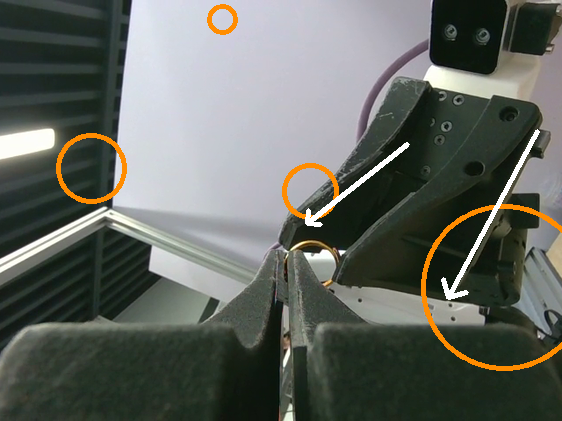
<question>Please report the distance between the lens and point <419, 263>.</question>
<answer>17.5 centimetres</answer>
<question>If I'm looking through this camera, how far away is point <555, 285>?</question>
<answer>59.6 centimetres</answer>
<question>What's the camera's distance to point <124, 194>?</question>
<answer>97.2 centimetres</answer>
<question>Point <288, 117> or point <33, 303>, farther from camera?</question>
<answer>Point <33, 303></answer>
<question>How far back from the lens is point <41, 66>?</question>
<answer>224.2 centimetres</answer>
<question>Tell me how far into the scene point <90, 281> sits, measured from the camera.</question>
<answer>320.0 centimetres</answer>
